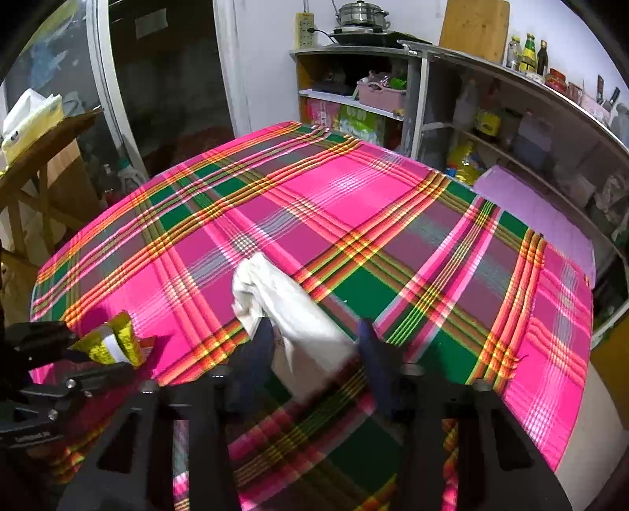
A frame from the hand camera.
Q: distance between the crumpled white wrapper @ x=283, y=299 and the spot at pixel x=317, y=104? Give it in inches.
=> Around 50.7 in.
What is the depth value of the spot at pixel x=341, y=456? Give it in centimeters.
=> Around 9.9 cm.
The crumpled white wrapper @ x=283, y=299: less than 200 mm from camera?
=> Yes.
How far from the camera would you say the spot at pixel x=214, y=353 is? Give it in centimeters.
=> Around 14.2 cm.
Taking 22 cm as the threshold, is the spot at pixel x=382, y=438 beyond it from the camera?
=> No.
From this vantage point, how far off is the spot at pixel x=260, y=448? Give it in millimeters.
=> Around 103 mm.
